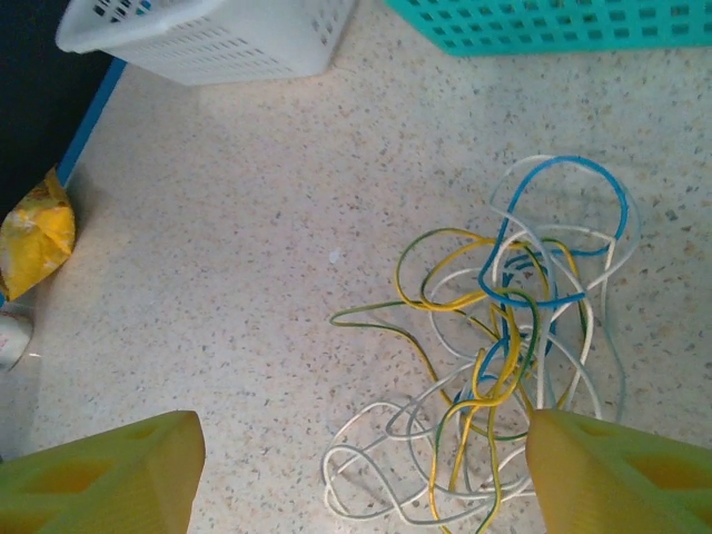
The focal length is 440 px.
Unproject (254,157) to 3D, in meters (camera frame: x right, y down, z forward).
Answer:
(-0.080, -0.089, 0.338)

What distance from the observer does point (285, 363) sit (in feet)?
0.84

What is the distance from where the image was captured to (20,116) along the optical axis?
55.1 centimetres

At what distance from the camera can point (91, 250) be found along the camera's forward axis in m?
0.44

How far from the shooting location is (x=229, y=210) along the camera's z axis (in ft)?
1.09

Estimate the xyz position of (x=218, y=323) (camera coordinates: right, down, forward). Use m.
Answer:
(-0.095, 0.035, 0.299)

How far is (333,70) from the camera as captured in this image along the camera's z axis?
31.9 centimetres

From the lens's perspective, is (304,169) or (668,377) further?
(304,169)

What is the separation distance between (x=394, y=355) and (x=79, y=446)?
160 millimetres

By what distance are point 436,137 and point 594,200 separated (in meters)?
0.10

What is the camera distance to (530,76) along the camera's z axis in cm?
22.9

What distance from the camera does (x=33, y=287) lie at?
19.18 inches

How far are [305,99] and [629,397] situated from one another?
0.917 ft

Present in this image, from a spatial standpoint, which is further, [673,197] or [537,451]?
[673,197]

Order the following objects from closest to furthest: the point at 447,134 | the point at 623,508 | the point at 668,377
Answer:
the point at 623,508 < the point at 668,377 < the point at 447,134

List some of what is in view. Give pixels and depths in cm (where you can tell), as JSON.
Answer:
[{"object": "speckled table", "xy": [245, 223], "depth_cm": 31.9}, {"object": "cables", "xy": [501, 345]}]

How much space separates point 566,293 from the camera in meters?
0.19

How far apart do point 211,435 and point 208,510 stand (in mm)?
41
